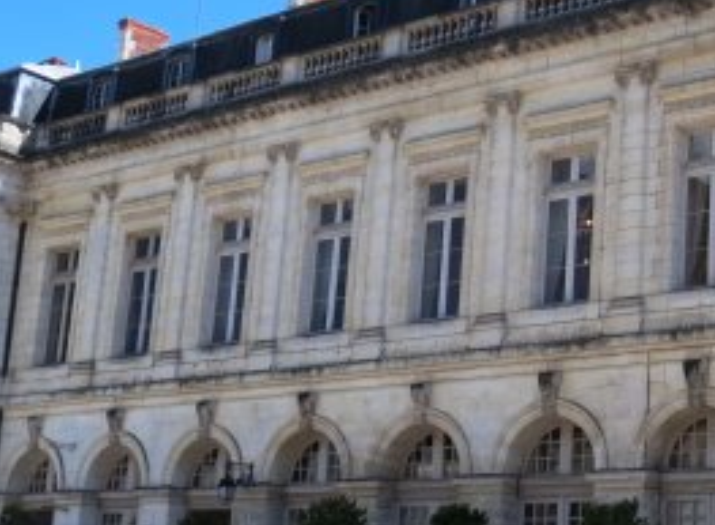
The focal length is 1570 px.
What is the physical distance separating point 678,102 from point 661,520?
582 centimetres

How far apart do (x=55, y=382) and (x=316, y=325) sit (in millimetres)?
6523

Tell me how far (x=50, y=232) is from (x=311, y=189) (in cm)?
722

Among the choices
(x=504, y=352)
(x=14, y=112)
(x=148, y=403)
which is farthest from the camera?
(x=14, y=112)

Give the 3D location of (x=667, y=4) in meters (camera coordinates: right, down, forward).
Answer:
(4.34, -3.63, 21.70)

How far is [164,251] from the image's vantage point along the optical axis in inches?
1132

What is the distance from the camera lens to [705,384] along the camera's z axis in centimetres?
2020

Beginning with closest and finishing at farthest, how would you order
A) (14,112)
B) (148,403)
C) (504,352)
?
(504,352) → (148,403) → (14,112)

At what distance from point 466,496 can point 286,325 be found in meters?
5.22

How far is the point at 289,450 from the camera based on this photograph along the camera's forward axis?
25.6 m

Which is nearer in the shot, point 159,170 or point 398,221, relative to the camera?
point 398,221

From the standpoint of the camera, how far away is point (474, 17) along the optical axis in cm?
2460

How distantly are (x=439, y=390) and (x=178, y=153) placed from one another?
8244 mm

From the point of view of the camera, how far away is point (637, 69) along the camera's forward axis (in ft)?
72.7

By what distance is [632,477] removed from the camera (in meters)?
20.5

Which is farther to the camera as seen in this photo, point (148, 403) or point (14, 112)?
point (14, 112)

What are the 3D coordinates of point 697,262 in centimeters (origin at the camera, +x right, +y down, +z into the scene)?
(469, 0, 2135)

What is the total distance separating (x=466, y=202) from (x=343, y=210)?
2.89 meters

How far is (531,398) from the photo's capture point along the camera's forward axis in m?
22.1

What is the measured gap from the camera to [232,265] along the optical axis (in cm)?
2801

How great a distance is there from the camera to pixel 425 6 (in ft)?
86.1

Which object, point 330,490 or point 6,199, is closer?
point 330,490

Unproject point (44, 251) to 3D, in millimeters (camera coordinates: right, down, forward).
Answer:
(-6105, -214, 31545)
